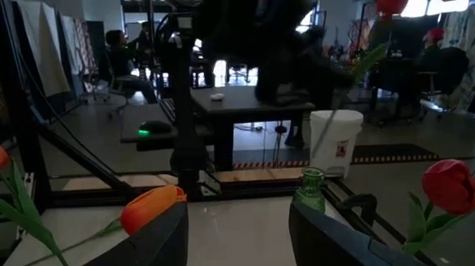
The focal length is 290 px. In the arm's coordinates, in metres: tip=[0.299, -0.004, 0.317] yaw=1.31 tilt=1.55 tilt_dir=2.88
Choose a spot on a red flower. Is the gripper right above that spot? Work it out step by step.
Red flower: pixel (451, 188)
Where the gripper would land: below the picture
Error right in the picture ≈ 0.156 m
Error up in the picture ≈ 0.090 m
Picture right, in the arm's axes = (cos(yaw), sin(yaw)) = (cos(1.31), sin(1.31)) = (0.258, 0.966)
Picture up, in the arm's axes = (-sin(yaw), cos(yaw)) = (-0.966, 0.258)
Move = error right · picture right + error up · picture up = 0.156 · (0.258, 0.966) + 0.090 · (-0.966, 0.258) = (-0.047, 0.174) m
Goal = tip + move = (0.299, -0.004) + (-0.047, 0.174) = (0.252, 0.170) m
Distance to move = √((-0.047)² + 0.174²) = 0.180 m
Lined up (within 0.02 m)? 0.180 ≥ 0.02, so no
